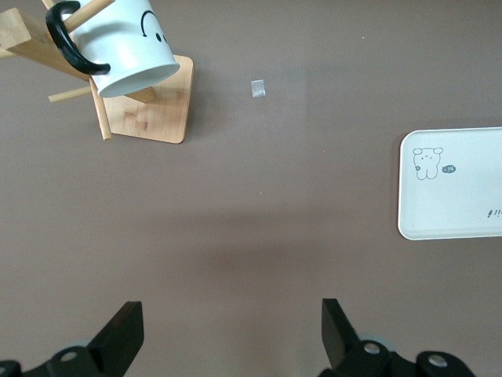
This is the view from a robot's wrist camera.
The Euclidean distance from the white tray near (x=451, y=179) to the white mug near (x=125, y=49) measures 0.62 meters.
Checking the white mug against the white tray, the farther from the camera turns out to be the white tray.
